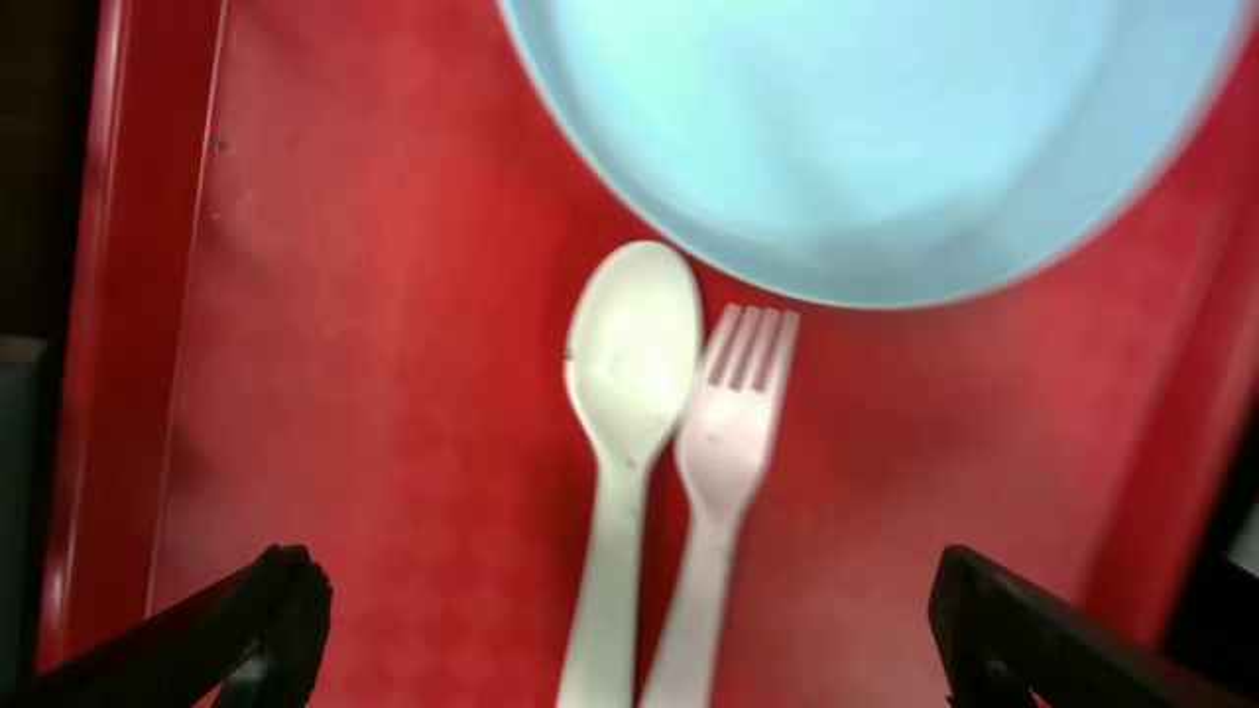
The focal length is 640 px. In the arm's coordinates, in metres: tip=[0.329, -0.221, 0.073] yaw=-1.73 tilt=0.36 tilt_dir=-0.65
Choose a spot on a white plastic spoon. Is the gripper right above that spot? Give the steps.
White plastic spoon: at (630, 364)
Going straight down, the gripper lands at: (577, 443)
Gap right in the image: about 0.013 m
Gap up in the image: about 0.021 m
Image right, in the arm's axes = (cos(yaw), sin(yaw)) = (cos(-1.73), sin(-1.73)) = (-0.159, -0.987)
Image up, in the arm's axes = (-sin(yaw), cos(yaw)) = (0.987, -0.159)
Move = gap right * image right + gap up * image up = 0.013 * (-0.159, -0.987) + 0.021 * (0.987, -0.159) = (0.019, -0.016) m
New position = tip + move = (0.329, -0.221) + (0.019, -0.016) = (0.348, -0.237) m
Distance to move = sqrt(0.019^2 + (-0.016)^2) = 0.025 m
Lined up (within 0.02 m)? 0.025 >= 0.02, so no
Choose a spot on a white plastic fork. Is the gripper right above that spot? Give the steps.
White plastic fork: at (738, 394)
Going straight down, the gripper lands at: (577, 443)
Gap right in the image: about 0.042 m
Gap up in the image: about 0.013 m
Image right, in the arm's axes = (cos(yaw), sin(yaw)) = (cos(-1.73), sin(-1.73)) = (-0.159, -0.987)
Image up, in the arm's axes = (-sin(yaw), cos(yaw)) = (0.987, -0.159)
Move = gap right * image right + gap up * image up = 0.042 * (-0.159, -0.987) + 0.013 * (0.987, -0.159) = (0.006, -0.044) m
New position = tip + move = (0.329, -0.221) + (0.006, -0.044) = (0.335, -0.265) m
Distance to move = sqrt(0.006^2 + (-0.044)^2) = 0.044 m
Lined up (within 0.02 m)? 0.044 >= 0.02, so no
